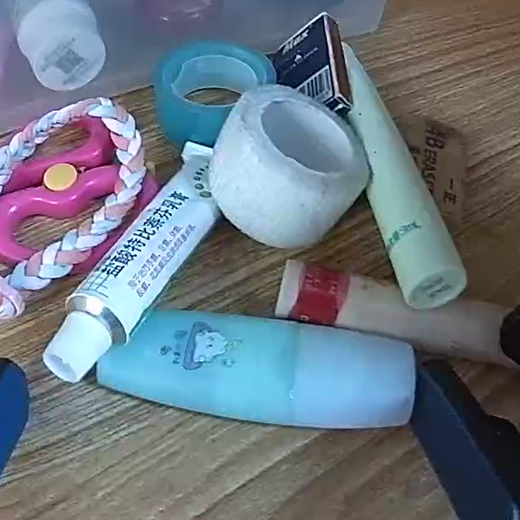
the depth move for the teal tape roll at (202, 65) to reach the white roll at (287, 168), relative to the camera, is closer
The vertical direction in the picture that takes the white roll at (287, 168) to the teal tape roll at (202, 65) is up.
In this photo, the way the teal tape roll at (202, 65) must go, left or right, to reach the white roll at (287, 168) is right.
